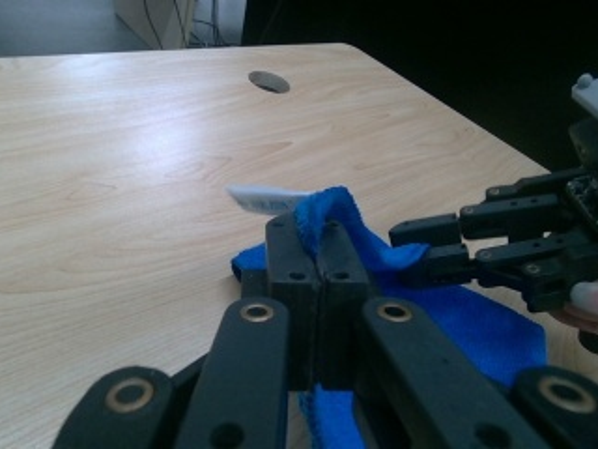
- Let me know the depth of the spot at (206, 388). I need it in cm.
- 5.3 cm
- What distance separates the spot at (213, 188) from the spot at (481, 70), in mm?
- 779 mm
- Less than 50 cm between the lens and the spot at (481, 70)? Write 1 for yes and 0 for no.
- 0
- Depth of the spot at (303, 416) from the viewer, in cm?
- 19.0 cm
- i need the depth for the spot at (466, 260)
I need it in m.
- 0.221 m
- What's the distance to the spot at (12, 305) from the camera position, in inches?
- 7.2 in
